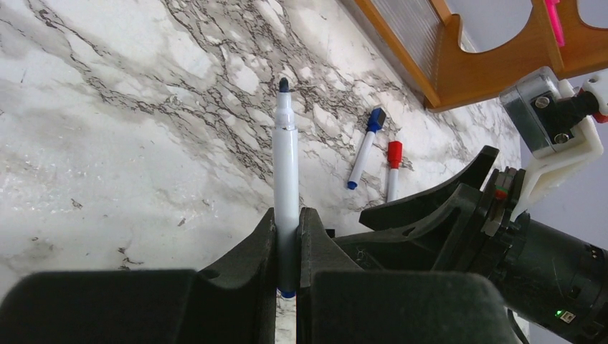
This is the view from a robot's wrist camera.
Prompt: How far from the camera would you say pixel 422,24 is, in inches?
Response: Close to 18 inches.

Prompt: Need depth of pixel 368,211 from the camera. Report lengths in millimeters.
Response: It's about 280 millimeters away.

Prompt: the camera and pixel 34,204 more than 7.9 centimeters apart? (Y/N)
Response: Y

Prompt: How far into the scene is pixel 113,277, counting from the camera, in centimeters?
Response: Looks like 3 centimeters.

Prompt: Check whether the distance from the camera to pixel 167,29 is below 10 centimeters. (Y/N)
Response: N

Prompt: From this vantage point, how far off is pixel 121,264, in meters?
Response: Estimated at 0.17 meters.

